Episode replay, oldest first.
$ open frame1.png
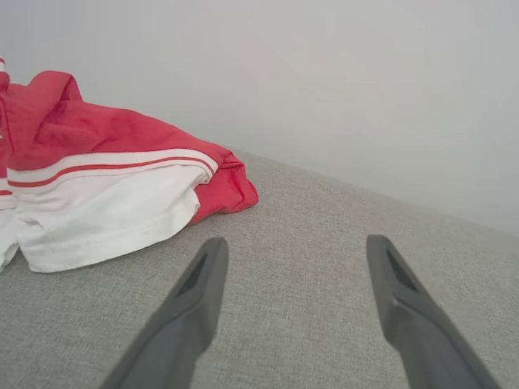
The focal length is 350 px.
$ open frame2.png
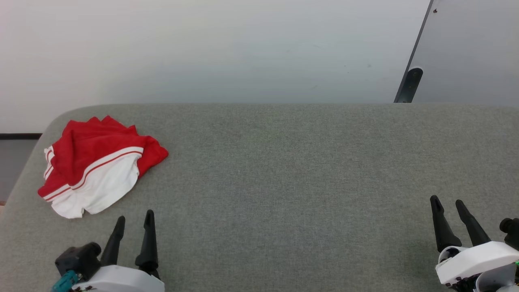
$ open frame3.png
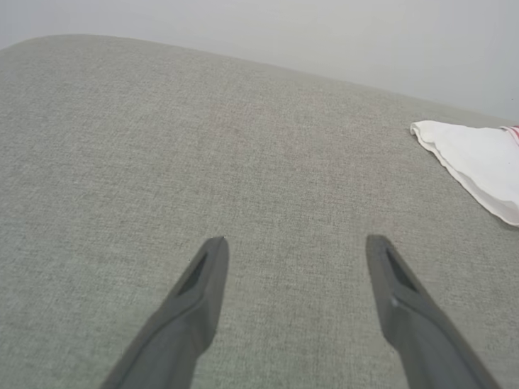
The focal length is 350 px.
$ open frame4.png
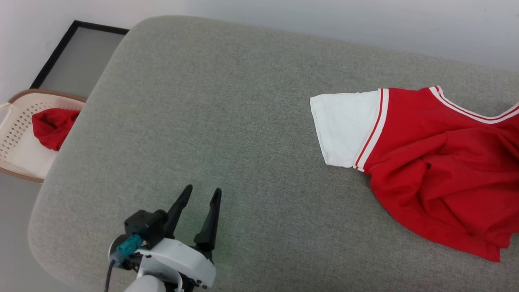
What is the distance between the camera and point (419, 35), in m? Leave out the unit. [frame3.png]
0.485
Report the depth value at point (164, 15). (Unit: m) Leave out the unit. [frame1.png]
0.577
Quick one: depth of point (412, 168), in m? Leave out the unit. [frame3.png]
0.264
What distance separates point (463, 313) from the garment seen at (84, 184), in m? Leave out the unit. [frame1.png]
0.312
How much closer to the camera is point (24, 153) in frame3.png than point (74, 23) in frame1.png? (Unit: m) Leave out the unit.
0.367
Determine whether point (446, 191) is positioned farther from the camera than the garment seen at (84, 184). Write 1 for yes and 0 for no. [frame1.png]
1
